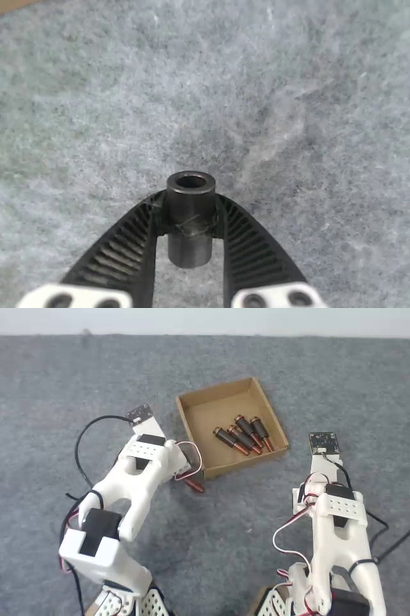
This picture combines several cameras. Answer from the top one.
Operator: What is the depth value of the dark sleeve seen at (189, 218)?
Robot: 10.9 centimeters or so.
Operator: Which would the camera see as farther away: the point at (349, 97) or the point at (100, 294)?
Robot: The point at (349, 97) is further.
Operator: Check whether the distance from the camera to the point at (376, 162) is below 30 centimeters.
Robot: yes
